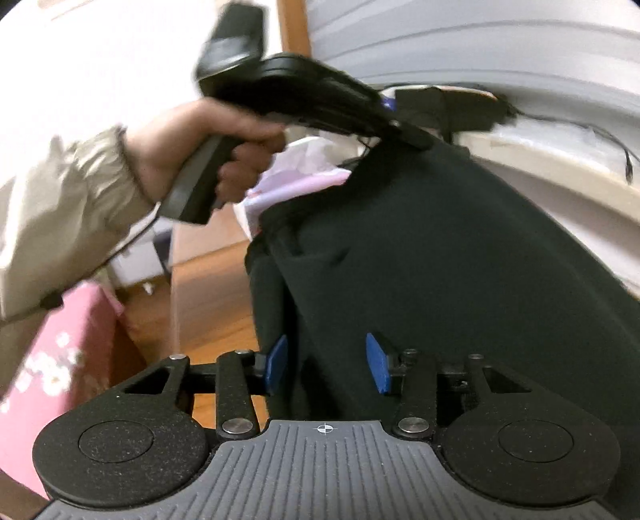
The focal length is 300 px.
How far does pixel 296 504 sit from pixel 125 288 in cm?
243.7

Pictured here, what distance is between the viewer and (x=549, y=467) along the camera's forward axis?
0.04 m

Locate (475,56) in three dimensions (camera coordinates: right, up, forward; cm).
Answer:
(20.8, 31.2, 29.3)

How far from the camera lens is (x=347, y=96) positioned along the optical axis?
16.4 centimetres

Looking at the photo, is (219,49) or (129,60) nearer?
(219,49)

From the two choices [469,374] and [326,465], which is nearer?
[326,465]

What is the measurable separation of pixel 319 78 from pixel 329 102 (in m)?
0.02

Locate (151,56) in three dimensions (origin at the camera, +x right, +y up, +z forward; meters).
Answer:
(-1.048, 1.329, 1.172)

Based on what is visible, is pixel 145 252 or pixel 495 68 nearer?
pixel 495 68

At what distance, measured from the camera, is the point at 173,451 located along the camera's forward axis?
0.05m

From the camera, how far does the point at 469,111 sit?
0.33 m

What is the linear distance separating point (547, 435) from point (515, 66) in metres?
0.42

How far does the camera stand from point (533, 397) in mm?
61

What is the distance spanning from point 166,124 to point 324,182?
0.904 ft

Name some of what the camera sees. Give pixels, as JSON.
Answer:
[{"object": "black garment", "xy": [440, 256]}]

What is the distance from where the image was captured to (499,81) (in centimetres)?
28.3

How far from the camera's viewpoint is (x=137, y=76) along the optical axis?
121.2cm

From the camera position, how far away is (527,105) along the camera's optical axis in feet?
0.89
